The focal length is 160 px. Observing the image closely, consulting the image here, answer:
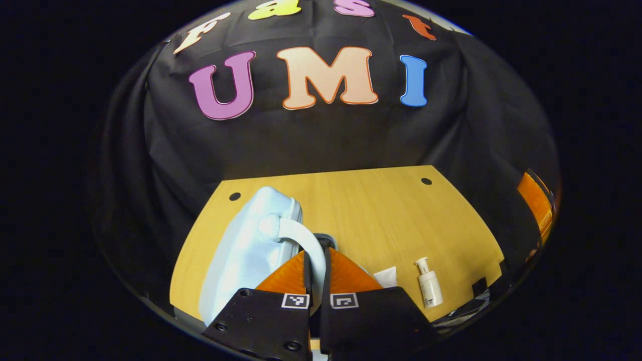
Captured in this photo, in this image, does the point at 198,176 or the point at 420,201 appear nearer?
the point at 420,201

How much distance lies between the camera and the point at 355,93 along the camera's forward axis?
0.469 meters

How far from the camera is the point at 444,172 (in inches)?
26.18

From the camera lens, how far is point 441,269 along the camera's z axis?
274 mm

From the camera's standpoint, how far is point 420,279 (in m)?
0.261

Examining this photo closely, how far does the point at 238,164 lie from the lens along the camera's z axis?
0.636m

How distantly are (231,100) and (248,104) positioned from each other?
0.071 m

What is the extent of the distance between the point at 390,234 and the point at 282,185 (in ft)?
1.535

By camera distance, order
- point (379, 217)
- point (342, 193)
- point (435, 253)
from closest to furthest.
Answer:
point (435, 253), point (379, 217), point (342, 193)

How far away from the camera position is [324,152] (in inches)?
24.79

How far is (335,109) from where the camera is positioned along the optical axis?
506 millimetres

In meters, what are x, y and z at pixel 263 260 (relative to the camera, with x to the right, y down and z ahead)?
(-0.056, 0.087, 0.134)

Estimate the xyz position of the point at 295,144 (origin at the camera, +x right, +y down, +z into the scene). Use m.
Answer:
(-0.094, -0.170, 0.595)

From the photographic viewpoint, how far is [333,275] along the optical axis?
0.093 metres

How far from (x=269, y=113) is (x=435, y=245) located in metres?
0.721

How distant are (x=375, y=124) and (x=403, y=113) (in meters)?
0.134

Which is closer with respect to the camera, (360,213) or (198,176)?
(360,213)

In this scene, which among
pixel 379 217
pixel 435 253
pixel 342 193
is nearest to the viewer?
pixel 435 253

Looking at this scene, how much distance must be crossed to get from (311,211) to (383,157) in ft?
1.370

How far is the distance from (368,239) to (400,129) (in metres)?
0.504

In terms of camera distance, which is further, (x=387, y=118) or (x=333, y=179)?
(x=333, y=179)

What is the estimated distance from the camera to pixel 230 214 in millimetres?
533

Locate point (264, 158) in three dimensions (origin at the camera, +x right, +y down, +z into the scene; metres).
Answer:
(-0.233, -0.114, 0.629)
